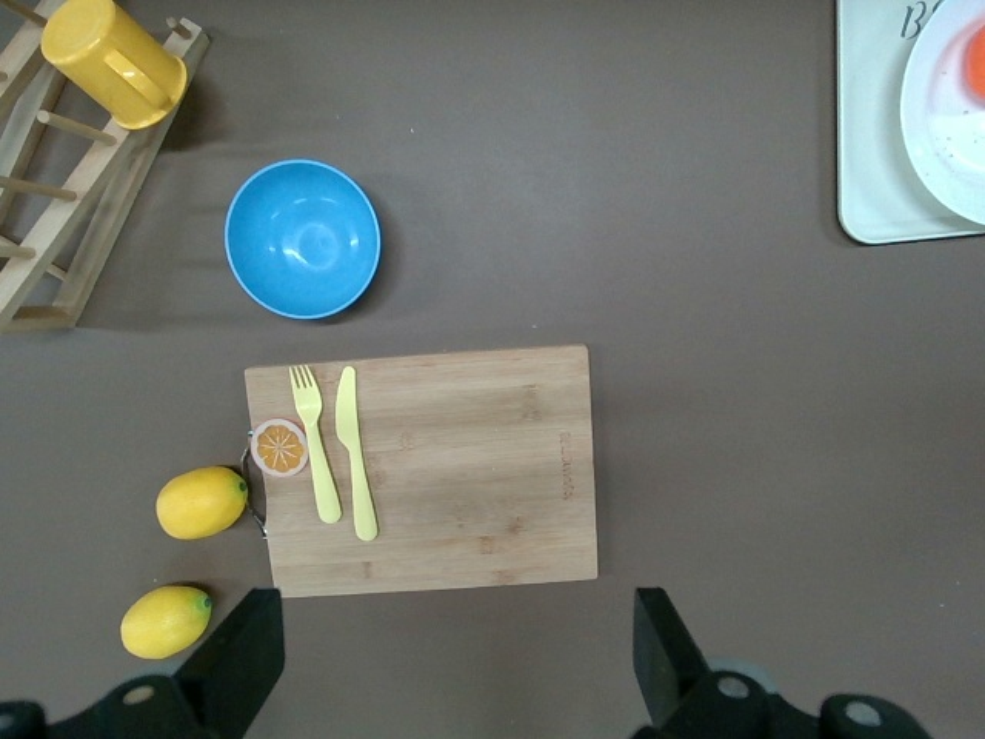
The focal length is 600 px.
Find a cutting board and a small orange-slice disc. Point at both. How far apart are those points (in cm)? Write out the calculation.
Cutting board: at (477, 438), depth ≈ 58.1 cm
Small orange-slice disc: at (279, 445), depth ≈ 57.7 cm
Difference in the image plane ≈ 19.3 cm
Depth difference = 58.1 − 57.7 = 0.4 cm
Total distance = √(difference in the image plane² + depth difference²) = √(19.3² + 0.4²) = 19.3 cm
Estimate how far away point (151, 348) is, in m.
0.582
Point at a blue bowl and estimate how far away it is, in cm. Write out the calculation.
Location: (302, 227)
Edges: (302, 160), (302, 317)
Size in the image = 317 − 160 = 157 px
Actual size ≈ 13.6 cm
Depth = focal length × actual size ÷ size in the image = 600 × 13.6 ÷ 157 = 52.0 cm
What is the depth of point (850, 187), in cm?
55.5
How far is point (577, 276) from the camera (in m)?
0.570
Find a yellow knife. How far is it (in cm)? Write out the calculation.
Location: (347, 416)
Edges: (341, 375), (365, 540)
Size in the image = √((365 − 341)² + (540 − 375)²) = 167 px
Actual size ≈ 16.5 cm
Depth = focal length × actual size ÷ size in the image = 600 × 16.5 ÷ 167 = 59.3 cm
